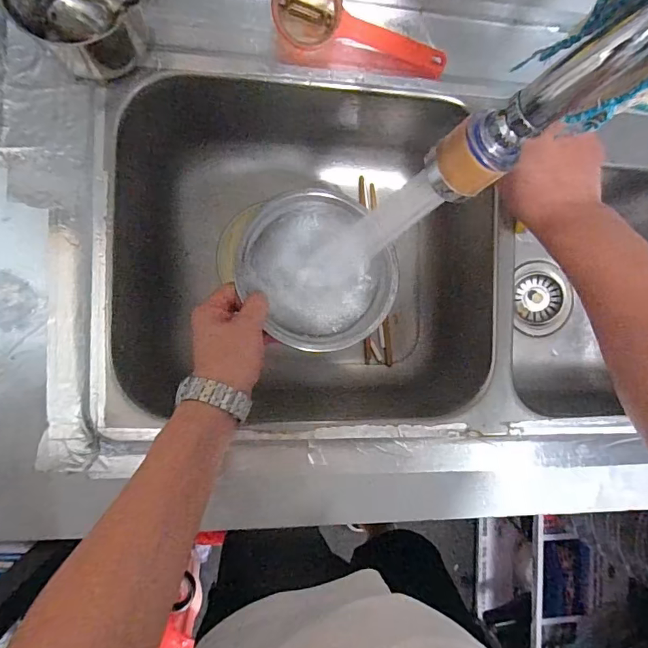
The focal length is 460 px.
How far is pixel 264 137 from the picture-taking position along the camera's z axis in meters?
0.62

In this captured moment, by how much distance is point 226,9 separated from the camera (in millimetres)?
488

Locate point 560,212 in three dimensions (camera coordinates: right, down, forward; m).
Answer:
(0.174, -0.082, 0.323)

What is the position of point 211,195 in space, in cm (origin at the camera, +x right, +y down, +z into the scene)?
(-15.1, -17.5, 63.1)

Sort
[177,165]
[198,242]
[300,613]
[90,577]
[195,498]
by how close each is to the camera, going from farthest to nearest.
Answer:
1. [198,242]
2. [177,165]
3. [300,613]
4. [195,498]
5. [90,577]

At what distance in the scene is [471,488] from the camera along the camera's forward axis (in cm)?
52.5

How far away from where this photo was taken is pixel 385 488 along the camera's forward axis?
1.652ft

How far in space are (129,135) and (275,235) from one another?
0.19m

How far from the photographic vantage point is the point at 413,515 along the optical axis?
0.51m

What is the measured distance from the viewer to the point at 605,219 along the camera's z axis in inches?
11.35

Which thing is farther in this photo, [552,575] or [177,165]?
[552,575]

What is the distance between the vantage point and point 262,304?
1.408 ft

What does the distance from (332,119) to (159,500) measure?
0.52m

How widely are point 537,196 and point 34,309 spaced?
48.0 cm

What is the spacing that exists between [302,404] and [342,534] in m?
0.77

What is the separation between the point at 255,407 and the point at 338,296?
23.2 cm

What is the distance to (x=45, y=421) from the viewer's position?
1.560ft

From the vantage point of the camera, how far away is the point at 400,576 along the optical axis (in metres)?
0.86

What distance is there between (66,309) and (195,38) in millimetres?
312

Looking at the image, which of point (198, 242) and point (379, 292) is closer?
point (379, 292)

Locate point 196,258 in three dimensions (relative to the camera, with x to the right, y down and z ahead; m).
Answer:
(-0.175, -0.091, 0.644)

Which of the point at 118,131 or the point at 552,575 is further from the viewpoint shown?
the point at 552,575

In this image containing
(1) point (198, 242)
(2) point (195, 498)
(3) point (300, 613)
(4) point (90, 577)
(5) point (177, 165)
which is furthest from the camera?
(1) point (198, 242)
